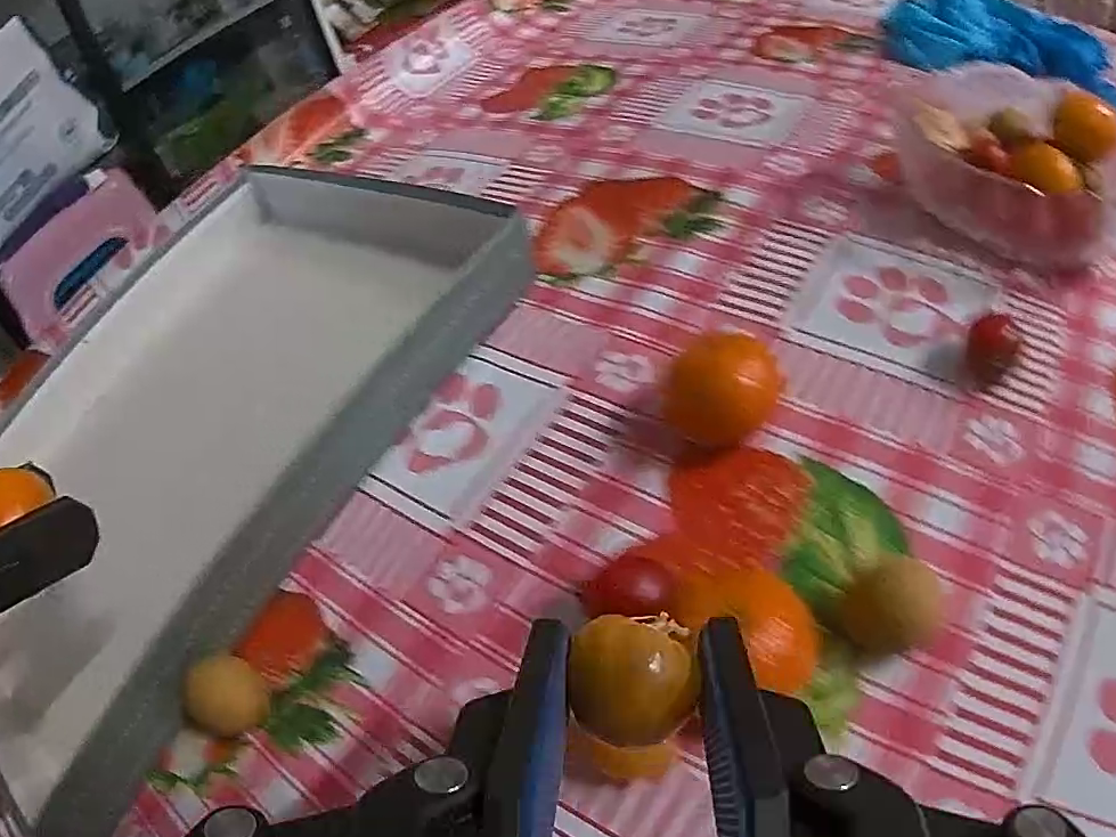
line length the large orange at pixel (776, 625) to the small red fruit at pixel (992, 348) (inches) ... 5.1
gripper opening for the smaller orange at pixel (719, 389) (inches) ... 1.5
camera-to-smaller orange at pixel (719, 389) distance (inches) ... 8.0
